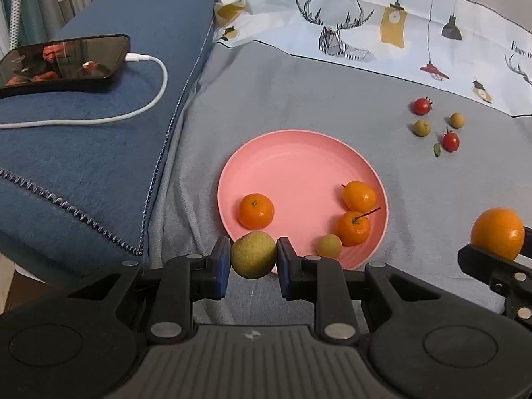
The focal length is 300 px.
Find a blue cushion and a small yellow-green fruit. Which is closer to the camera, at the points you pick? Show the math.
Blue cushion: at (104, 129), depth ≈ 22.4 cm
Small yellow-green fruit: at (329, 245), depth ≈ 29.8 cm
Comparison: 22.4 < 29.8
Closer to the camera: blue cushion
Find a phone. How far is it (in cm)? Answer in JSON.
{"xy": [60, 64], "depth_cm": 22.3}
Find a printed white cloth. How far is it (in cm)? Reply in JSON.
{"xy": [382, 22], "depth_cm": 58.6}
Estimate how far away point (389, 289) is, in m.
0.076
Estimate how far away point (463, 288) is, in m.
0.284
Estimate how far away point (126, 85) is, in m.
0.253
